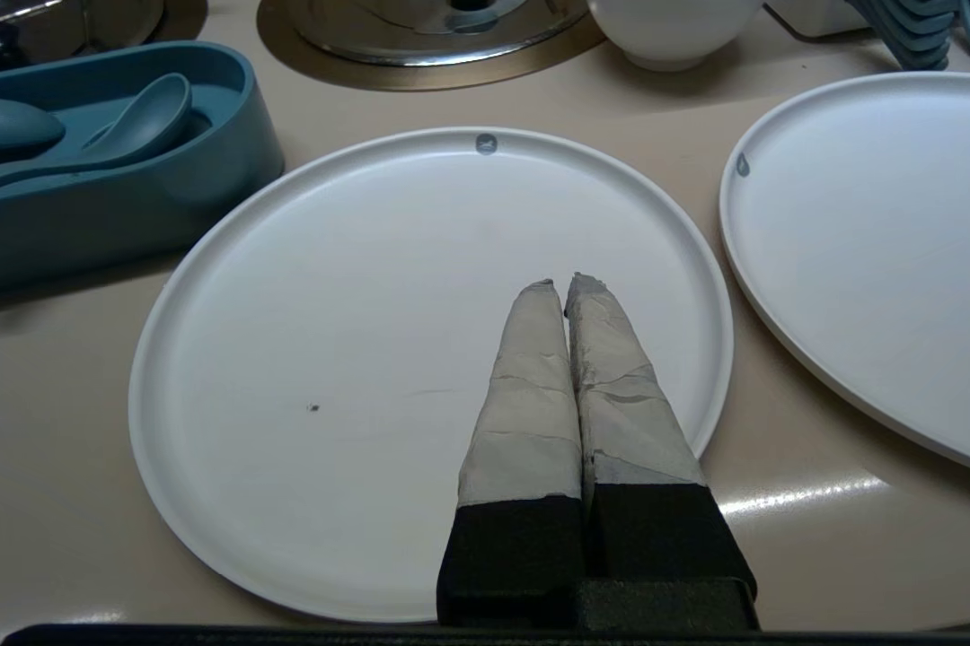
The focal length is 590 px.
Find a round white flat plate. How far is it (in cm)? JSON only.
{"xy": [321, 296], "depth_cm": 26.7}
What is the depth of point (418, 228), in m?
0.287
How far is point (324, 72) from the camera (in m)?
0.391
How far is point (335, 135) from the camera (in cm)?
34.1
